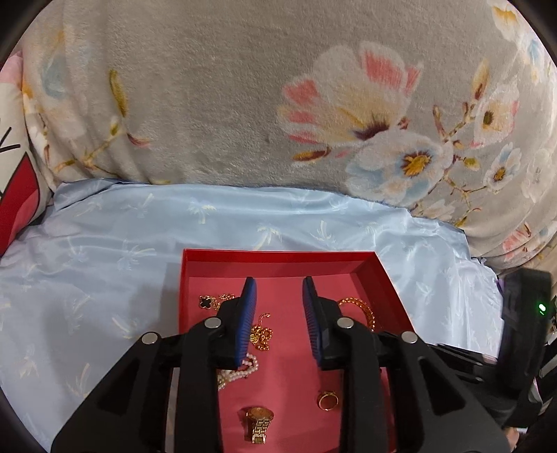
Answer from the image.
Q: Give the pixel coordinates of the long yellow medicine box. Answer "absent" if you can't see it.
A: absent
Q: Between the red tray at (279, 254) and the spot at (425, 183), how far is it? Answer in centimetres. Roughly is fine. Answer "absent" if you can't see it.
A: 35
